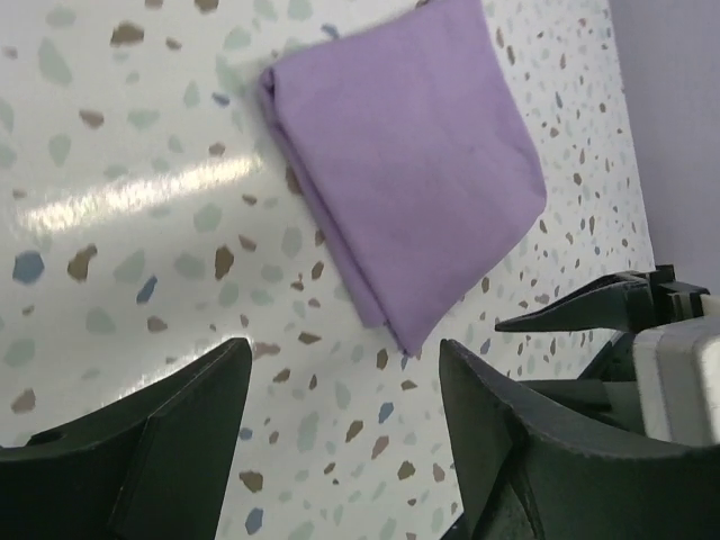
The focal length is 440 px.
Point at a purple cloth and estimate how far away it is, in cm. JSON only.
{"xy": [396, 124], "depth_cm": 35.5}
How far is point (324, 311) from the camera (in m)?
0.313
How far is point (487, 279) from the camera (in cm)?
43.2
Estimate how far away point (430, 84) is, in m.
0.382
